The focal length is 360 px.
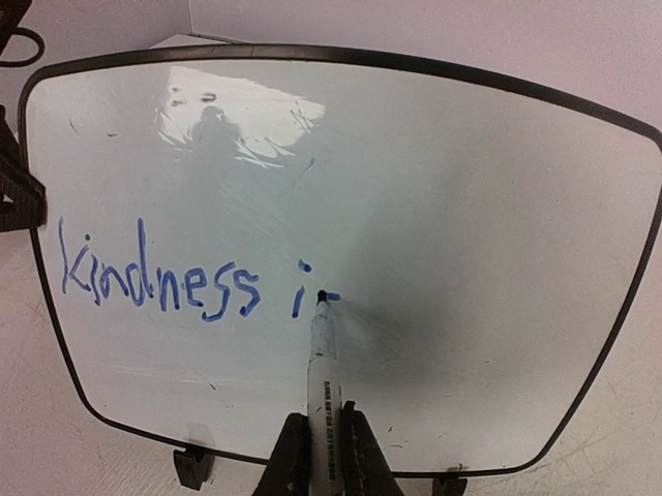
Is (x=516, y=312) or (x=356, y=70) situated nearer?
(x=356, y=70)

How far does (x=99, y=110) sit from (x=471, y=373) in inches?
7.40

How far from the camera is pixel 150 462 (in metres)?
0.193

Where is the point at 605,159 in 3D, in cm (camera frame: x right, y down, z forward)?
(10.6, -3.4, 10.2)

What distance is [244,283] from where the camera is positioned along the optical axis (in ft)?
0.438

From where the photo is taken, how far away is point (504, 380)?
144mm

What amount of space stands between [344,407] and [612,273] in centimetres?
12.7

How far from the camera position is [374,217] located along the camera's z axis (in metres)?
0.120

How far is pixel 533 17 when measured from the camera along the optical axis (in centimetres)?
33.2

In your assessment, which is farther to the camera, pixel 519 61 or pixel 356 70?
pixel 519 61

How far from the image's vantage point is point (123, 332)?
0.487 feet

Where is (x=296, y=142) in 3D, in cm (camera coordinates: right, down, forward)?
(-0.9, -3.5, 11.1)

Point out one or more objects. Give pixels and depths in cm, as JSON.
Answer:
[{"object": "marker", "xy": [322, 346], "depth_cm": 10.9}]

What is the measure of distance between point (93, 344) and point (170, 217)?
0.092 metres

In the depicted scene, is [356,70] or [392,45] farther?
[392,45]

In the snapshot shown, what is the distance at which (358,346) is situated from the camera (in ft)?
0.463

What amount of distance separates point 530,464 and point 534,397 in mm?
70

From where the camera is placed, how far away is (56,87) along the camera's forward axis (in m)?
0.105
